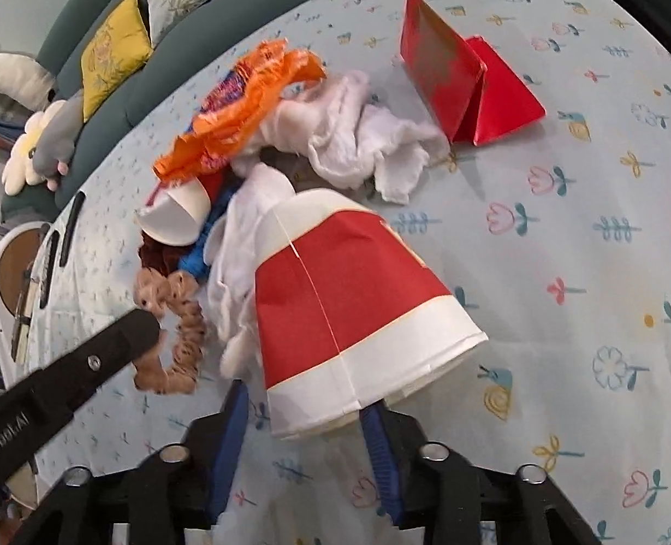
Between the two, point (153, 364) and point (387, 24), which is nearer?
point (153, 364)

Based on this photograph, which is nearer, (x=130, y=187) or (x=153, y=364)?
(x=153, y=364)

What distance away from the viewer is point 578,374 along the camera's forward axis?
0.327ft

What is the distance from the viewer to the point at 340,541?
11.9 cm

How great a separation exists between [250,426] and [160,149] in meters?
0.34

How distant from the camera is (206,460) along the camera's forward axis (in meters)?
0.07

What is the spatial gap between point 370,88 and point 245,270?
14.4cm

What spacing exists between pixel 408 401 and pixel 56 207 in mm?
1622

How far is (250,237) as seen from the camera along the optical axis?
0.531ft

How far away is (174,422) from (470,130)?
0.25 metres

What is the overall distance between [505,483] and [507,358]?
0.06 metres

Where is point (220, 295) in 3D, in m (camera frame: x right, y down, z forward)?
(-0.056, 0.011, 0.160)

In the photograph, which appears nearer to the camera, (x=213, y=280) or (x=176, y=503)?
(x=176, y=503)

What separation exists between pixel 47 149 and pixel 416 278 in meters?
1.48

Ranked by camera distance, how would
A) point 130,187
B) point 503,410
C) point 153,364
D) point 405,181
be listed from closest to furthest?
point 503,410 < point 153,364 < point 405,181 < point 130,187

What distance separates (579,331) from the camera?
105 mm

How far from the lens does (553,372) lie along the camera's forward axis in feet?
0.35

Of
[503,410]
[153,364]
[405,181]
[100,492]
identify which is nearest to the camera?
[100,492]

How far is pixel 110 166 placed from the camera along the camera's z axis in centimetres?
44.8

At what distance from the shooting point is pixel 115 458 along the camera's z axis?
0.22 meters

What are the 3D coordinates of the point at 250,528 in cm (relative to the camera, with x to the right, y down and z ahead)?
(-4.4, 13.9, 14.2)

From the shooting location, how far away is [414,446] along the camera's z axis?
0.260 ft

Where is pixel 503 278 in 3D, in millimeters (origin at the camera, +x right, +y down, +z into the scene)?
(69, 1, 127)
